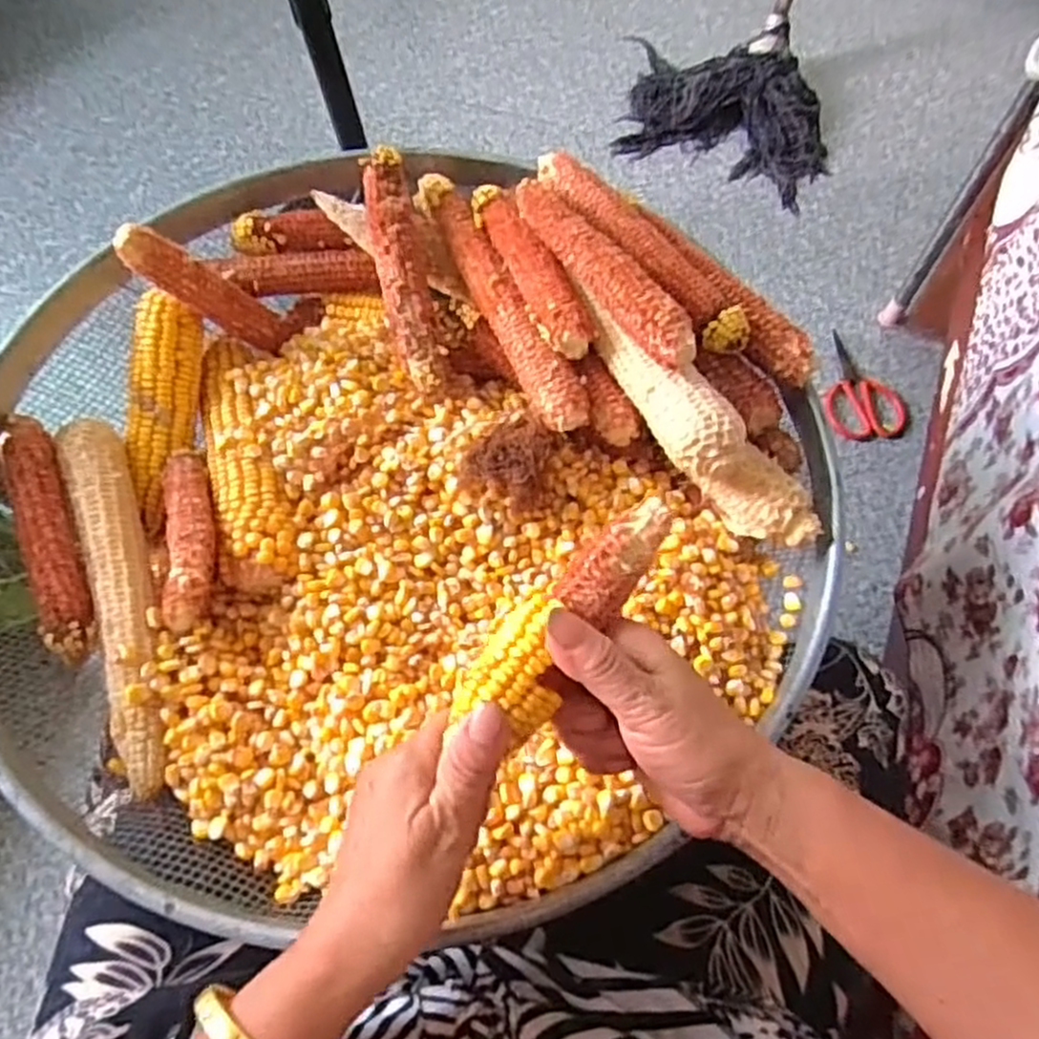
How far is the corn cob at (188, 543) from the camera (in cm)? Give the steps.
Endpoints: (192, 452), (186, 633)
Physical size ≈ 11.0 cm
Apparent size = √((192 - 186)² + (633 - 452)²) = 181 px
Focal length ≈ 760 px
Depth = focal length · physical size / apparent size = 760 · 11.0 / 181 = 46.2 cm
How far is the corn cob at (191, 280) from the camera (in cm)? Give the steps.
Endpoints: (116, 233), (284, 341)
Physical size ≈ 13.2 cm
Apparent size = √((284 - 116)² + (341 - 233)²) = 200 px
Depth = focal length · physical size / apparent size = 760 · 13.2 / 200 = 50.2 cm
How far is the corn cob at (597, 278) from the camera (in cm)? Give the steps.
Endpoints: (517, 185), (693, 361)
Physical size ≈ 14.9 cm
Apparent size = √((693 - 517)² + (361 - 185)²) = 249 px
Depth = focal length · physical size / apparent size = 760 · 14.9 / 249 = 45.5 cm
